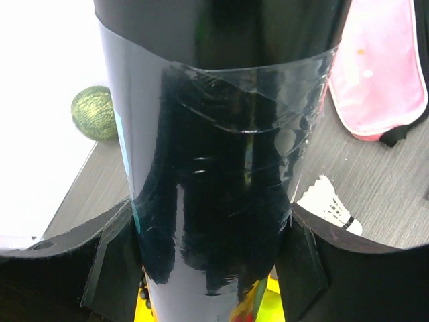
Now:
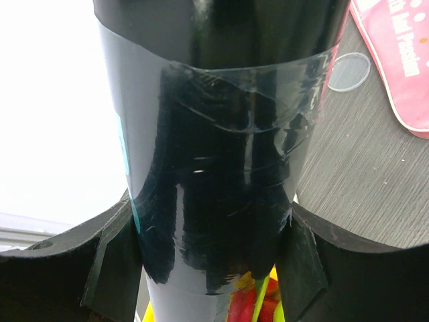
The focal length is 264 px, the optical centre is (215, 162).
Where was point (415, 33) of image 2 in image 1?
[355, 45]
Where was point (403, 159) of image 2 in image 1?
[346, 159]
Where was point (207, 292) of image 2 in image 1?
moved
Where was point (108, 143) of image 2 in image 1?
[45, 141]
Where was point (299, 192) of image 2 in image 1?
hidden
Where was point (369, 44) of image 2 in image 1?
hidden
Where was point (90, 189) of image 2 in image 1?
[25, 193]
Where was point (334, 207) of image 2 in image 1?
hidden
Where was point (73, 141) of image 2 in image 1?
[1, 141]
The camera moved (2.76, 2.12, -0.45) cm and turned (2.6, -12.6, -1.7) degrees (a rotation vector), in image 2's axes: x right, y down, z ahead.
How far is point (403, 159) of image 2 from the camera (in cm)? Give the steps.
Same point in image 1: (346, 159)
Lens distortion: small
Without the rotation = (346, 159) rotated by (-2.6, 12.6, 1.7) degrees = (429, 177)
Shift in x = 429 - 403 = 26 px
Pixels from centre = 429 - 215 = 214 px
Depth = (focal length · move right - pixels from centre · move ahead) / shift = (264 · 2.76 - 214 · (-0.45)) / 26 = (728.64 - (-96.3)) / 26 = 824.94 / 26 = 31.7 cm
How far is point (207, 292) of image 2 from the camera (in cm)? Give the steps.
Same point in image 1: it moved, so can't triangulate
Depth ≈ 10.4 cm
